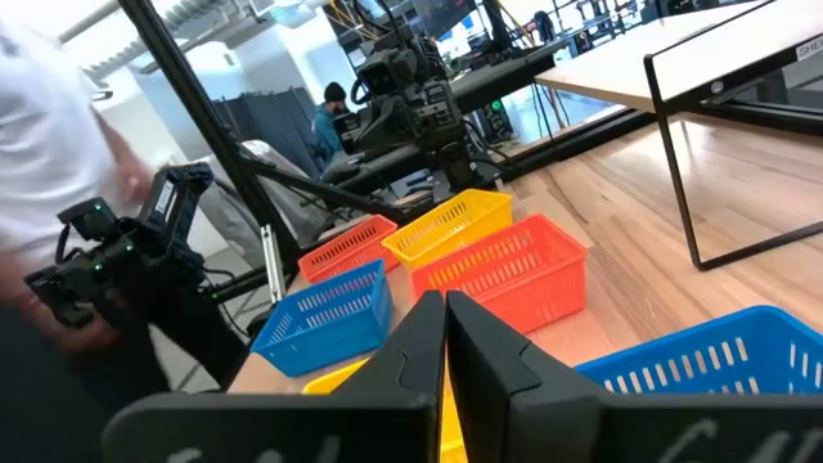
How far must I translate sideways so my jaws align with the orange basket at <512, 251>?
0.100 m to the right
Figure out whether the yellow basket at <467, 229> lies left or right of the hand.
Right
How far in front of the end effector tip, along its axis, is the blue basket at <327, 326>?
Approximately 0.277 m
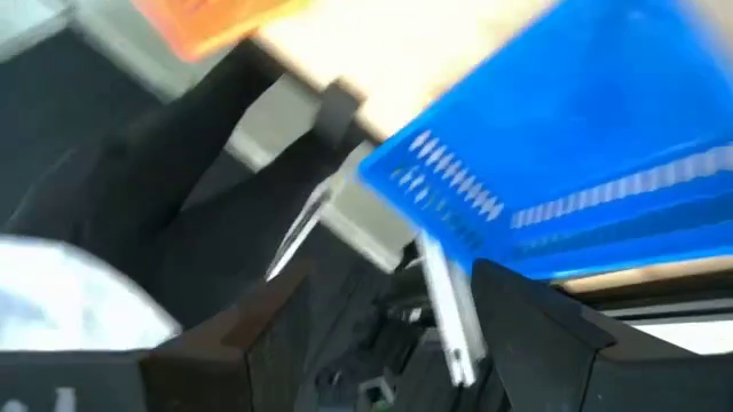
How far must I translate sideways so my jaws align with the blue basket at <558, 169>?
0.101 m to the right
Figure out whether the orange basket at <202, 24> lies left or right of the hand.
Left
How far in front of the end effector tip, along its axis, is the orange basket at <202, 24>?
Approximately 0.136 m
